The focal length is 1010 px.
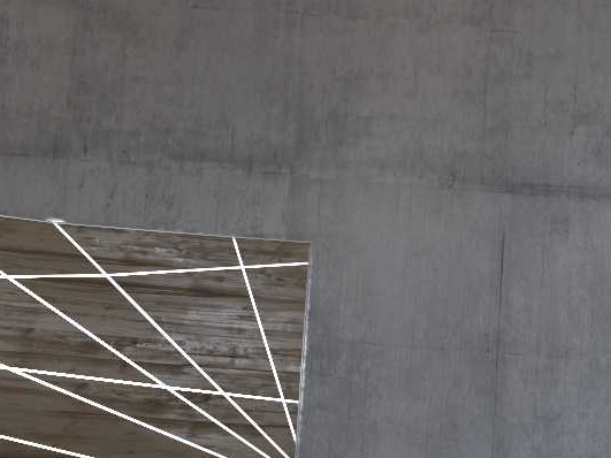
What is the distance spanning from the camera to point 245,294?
19.2ft

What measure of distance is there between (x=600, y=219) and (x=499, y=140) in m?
0.75

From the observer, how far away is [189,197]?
6.06 metres

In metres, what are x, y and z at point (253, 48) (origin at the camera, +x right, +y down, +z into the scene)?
(-0.29, -1.02, 6.31)

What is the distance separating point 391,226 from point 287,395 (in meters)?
1.16

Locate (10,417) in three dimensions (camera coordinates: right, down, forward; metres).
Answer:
(-1.63, 1.03, 5.61)

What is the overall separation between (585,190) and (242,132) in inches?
80.0

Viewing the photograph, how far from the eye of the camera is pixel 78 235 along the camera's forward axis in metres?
5.96

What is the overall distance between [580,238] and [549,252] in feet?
0.66

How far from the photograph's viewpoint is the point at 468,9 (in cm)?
634

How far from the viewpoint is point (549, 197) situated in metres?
6.00

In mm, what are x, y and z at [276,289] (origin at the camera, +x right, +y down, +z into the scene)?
(-165, 345, 5863)

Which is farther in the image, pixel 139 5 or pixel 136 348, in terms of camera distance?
pixel 139 5

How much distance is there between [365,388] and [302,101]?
173 cm

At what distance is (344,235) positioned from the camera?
5973 mm

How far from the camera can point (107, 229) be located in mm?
5969

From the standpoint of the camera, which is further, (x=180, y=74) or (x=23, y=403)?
(x=180, y=74)

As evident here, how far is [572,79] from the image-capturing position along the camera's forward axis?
20.4 feet

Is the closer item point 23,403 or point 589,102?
point 23,403

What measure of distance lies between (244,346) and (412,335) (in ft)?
3.16

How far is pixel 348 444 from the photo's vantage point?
18.4ft
